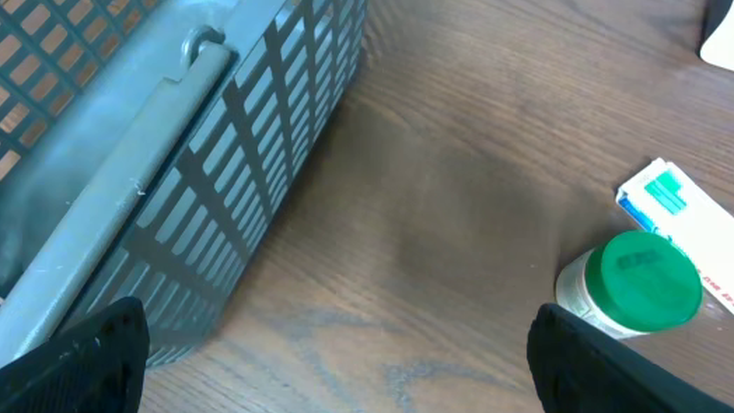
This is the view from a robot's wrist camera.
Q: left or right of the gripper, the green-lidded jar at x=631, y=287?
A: Looks like right.
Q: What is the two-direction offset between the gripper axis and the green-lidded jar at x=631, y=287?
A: It's 194 millimetres right and 130 millimetres down.
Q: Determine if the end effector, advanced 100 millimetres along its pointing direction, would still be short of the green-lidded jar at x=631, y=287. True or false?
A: True
